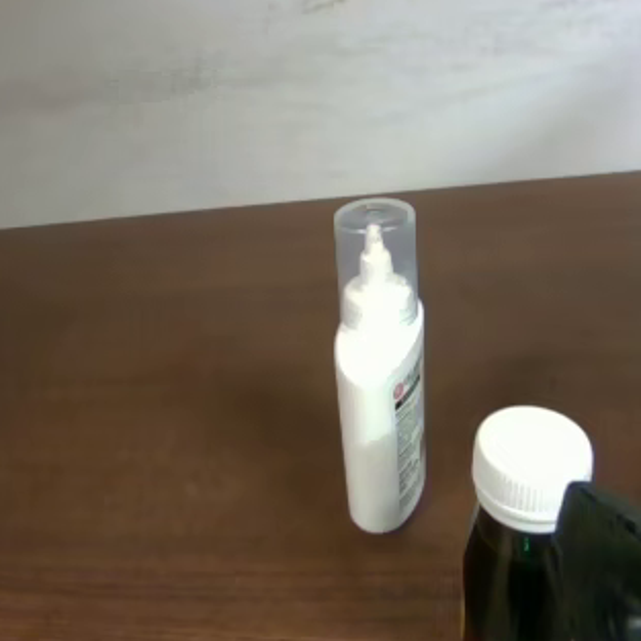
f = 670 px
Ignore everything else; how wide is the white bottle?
3.3 centimetres
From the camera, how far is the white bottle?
24.5 centimetres
